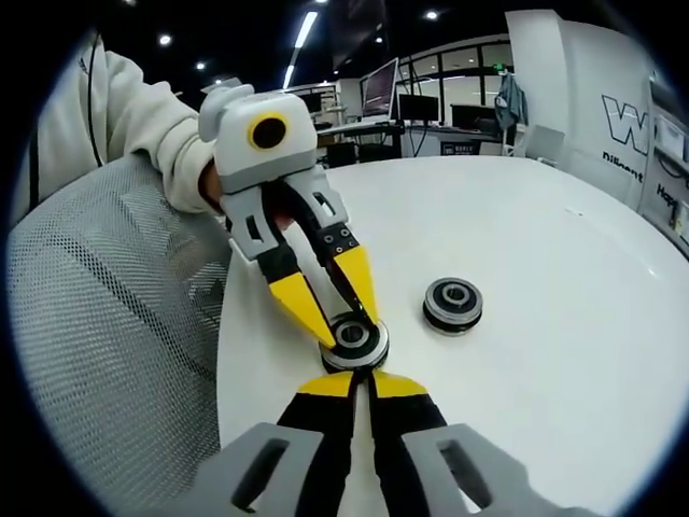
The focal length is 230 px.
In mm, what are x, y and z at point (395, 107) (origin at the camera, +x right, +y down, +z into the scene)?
(140, -536, 632)

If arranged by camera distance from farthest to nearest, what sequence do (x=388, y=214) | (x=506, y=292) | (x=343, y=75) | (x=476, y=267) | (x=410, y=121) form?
(x=343, y=75)
(x=410, y=121)
(x=388, y=214)
(x=476, y=267)
(x=506, y=292)

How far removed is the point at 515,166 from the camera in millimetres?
576

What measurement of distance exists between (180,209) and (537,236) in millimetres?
445

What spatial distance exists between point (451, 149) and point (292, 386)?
224.0cm

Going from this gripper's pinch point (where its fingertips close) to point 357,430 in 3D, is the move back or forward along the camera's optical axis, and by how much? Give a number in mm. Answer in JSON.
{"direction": "back", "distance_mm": 28}

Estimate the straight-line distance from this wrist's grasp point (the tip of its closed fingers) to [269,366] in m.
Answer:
0.061

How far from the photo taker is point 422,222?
0.273 metres

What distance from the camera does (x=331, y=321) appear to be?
0.139m

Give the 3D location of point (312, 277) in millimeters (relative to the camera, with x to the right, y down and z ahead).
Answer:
(-38, 11, 208)

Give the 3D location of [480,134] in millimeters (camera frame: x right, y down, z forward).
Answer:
(1189, -1233, 1650)

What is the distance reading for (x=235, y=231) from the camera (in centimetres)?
13.1

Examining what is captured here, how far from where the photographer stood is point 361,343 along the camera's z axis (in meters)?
0.123

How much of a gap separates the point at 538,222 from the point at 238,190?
376 mm

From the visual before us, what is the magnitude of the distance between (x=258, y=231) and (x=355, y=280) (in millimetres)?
69

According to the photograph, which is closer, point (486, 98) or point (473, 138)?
point (473, 138)

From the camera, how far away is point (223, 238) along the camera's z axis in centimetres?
27.3

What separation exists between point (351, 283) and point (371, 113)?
0.874 meters

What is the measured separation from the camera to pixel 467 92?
2.615 metres

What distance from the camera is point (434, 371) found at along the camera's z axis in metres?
0.121

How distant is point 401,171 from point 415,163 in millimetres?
112

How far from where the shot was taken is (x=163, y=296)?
5.55 inches

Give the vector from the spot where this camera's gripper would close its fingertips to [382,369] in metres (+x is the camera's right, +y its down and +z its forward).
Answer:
(0.013, 0.001, 0.001)

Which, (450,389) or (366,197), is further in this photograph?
(366,197)

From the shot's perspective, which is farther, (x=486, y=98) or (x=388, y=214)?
(x=486, y=98)

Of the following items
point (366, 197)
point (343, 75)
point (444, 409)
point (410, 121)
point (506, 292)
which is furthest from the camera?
point (343, 75)

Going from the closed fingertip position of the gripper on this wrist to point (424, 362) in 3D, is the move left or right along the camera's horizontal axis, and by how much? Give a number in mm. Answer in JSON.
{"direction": "right", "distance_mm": 39}
